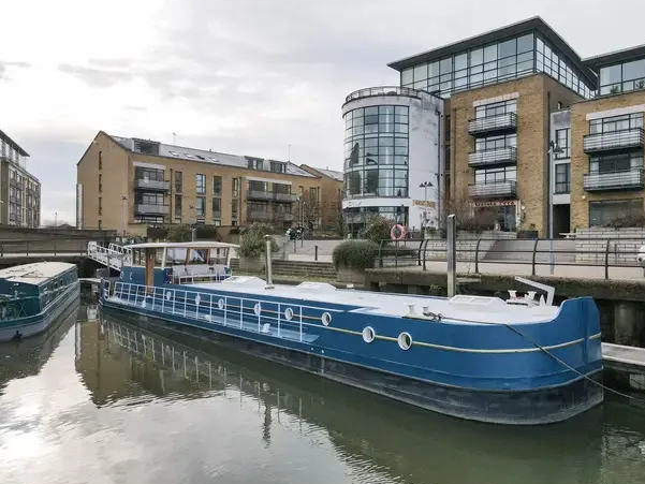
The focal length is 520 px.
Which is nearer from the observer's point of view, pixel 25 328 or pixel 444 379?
pixel 444 379

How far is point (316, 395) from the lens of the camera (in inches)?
405

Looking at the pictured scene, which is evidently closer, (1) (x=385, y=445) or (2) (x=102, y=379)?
(1) (x=385, y=445)

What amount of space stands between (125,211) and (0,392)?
138ft

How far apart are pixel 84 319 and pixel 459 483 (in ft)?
60.8

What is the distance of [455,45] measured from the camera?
40128 millimetres

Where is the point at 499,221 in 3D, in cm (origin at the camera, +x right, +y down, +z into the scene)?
(1185, -136, 3444)

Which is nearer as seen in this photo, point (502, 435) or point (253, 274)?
point (502, 435)

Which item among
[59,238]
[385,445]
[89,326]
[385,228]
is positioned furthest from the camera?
[59,238]

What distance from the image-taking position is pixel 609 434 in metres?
7.98

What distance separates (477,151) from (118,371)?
31.7 m

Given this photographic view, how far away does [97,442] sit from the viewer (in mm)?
7943

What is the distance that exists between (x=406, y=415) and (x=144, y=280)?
13283 millimetres

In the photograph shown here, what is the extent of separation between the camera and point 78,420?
8917mm

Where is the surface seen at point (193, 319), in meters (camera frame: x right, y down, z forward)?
(-3.84, 2.31, 15.45)

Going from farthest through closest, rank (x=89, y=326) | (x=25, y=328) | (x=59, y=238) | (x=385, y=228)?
1. (x=59, y=238)
2. (x=385, y=228)
3. (x=89, y=326)
4. (x=25, y=328)

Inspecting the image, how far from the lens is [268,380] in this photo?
11489mm

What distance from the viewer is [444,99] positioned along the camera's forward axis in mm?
40731

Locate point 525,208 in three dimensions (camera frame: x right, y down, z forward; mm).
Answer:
(13877, -2276, 35209)

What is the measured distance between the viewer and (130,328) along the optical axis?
18.8m

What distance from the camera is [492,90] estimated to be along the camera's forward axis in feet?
122

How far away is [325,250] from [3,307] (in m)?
19.3

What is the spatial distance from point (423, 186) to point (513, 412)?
3253 cm
